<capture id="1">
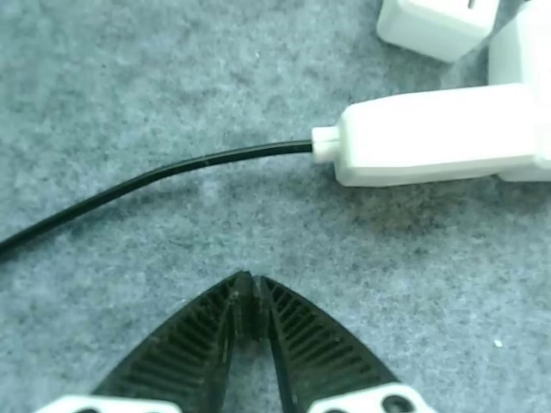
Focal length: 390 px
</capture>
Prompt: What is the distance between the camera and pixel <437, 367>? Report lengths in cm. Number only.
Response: 12.2

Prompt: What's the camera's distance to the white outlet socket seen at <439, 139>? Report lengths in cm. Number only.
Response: 9.9

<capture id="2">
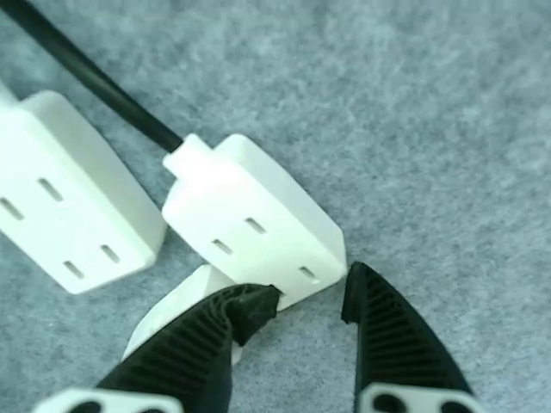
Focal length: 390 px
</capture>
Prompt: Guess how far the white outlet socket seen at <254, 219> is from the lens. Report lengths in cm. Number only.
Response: 13.4

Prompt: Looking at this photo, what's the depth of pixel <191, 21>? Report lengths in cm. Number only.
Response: 12.8

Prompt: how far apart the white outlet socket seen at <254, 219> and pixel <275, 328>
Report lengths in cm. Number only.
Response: 8.7

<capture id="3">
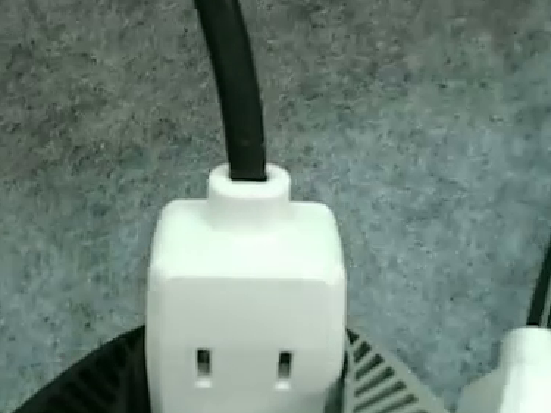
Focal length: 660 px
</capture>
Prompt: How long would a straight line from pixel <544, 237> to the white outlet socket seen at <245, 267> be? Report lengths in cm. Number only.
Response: 7.6

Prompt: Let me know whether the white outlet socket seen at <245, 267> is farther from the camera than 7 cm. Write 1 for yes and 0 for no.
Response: 1

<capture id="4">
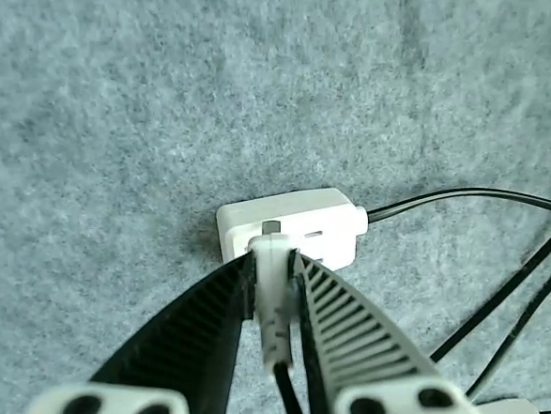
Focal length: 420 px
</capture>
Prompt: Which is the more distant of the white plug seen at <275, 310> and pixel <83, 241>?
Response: pixel <83, 241>

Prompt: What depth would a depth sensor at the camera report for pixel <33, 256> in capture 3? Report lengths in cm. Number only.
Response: 14.8

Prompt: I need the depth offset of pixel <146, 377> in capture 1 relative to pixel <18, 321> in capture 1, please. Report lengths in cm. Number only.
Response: -3.4

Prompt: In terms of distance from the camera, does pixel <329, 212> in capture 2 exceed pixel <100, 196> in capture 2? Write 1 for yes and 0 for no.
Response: 1

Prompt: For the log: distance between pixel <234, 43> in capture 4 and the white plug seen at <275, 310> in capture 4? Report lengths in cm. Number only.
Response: 8.2

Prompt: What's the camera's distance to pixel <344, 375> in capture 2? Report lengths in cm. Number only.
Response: 21.8

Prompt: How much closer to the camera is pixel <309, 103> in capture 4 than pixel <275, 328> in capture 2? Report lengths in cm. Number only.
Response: 5.0

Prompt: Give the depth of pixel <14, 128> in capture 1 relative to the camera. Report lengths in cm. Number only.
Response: 11.7

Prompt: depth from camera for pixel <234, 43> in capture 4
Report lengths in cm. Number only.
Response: 13.2

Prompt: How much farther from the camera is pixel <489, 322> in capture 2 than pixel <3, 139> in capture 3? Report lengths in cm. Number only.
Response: 3.9

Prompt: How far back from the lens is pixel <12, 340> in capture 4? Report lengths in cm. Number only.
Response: 15.8

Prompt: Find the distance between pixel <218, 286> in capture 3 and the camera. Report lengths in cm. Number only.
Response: 10.4

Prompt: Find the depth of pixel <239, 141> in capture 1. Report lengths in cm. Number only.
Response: 12.2

